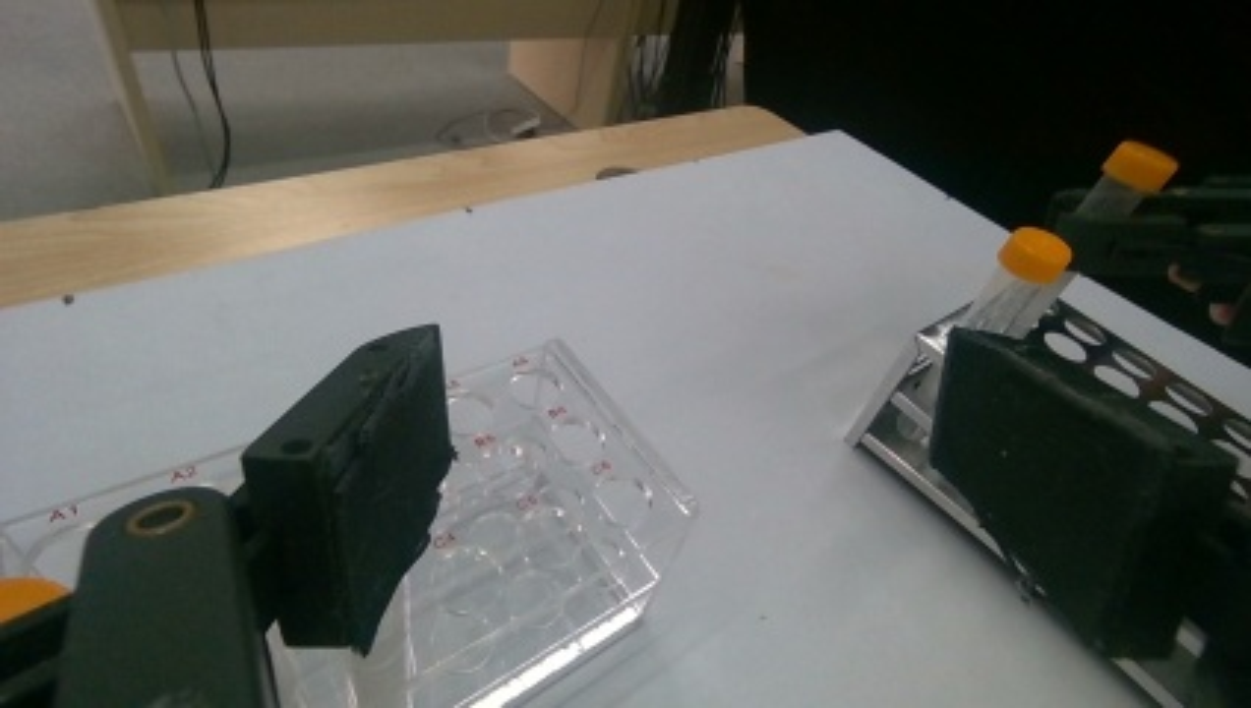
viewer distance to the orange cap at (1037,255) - 22.4 cm
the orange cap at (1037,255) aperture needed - 2.0 cm
